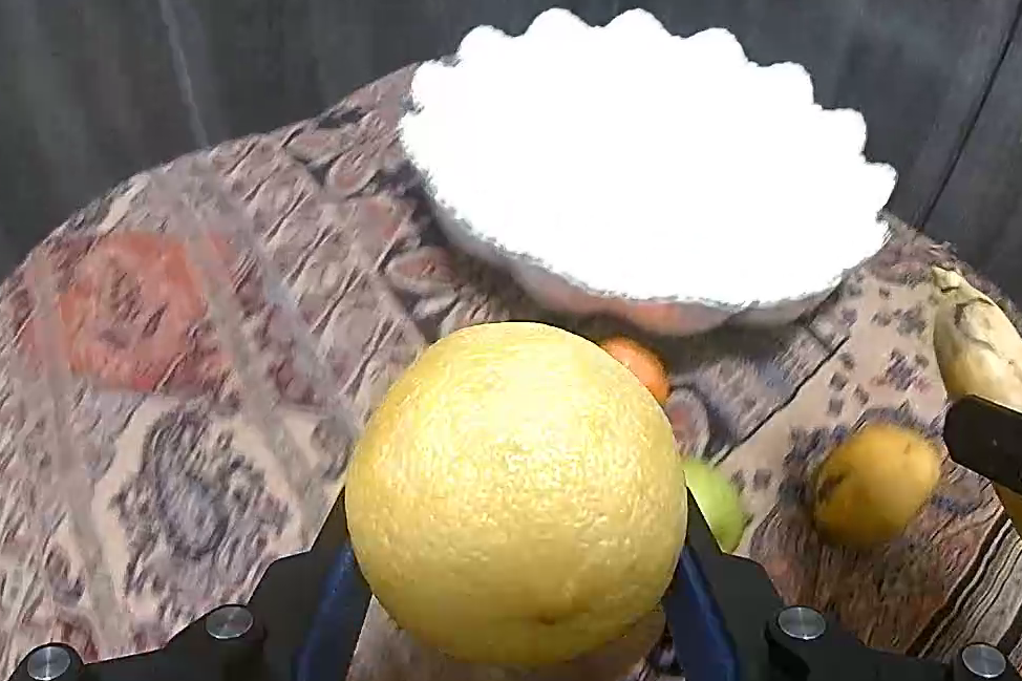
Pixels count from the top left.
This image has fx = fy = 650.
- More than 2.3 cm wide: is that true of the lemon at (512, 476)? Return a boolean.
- true
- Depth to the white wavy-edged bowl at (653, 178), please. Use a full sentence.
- In camera coordinates, the white wavy-edged bowl at (653, 178) has a depth of 40.5 cm.
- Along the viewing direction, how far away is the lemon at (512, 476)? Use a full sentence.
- Measured from the camera, the lemon at (512, 476) is 8.2 cm away.
